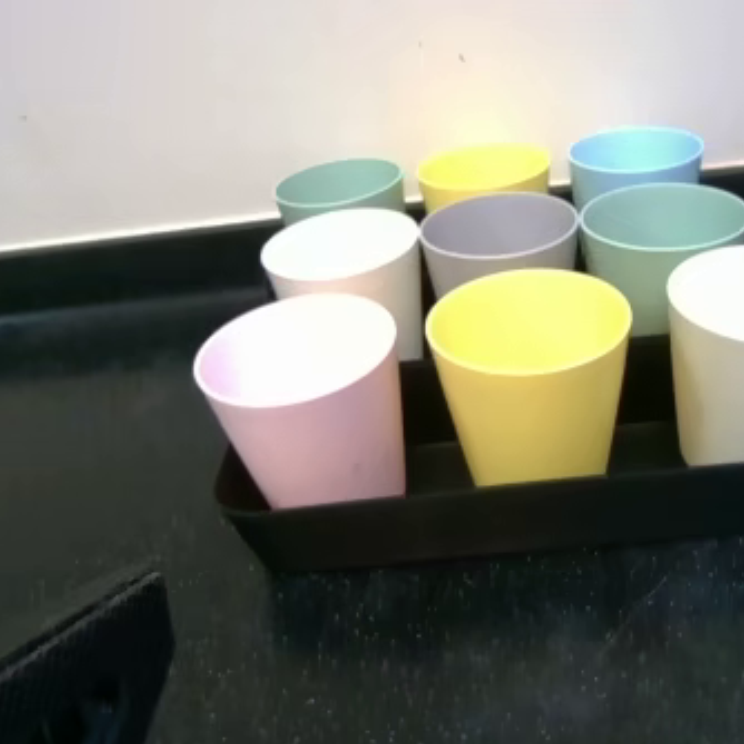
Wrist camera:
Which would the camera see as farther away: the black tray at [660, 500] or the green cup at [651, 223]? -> The green cup
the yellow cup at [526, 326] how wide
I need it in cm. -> 6.3 centimetres
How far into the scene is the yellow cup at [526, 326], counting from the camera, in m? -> 0.299 metres
